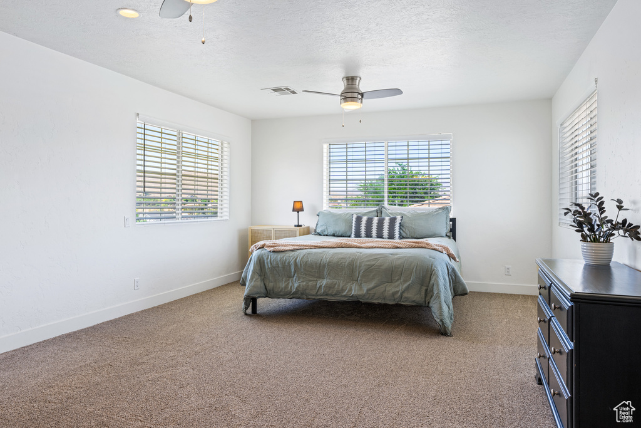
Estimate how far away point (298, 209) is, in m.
5.824
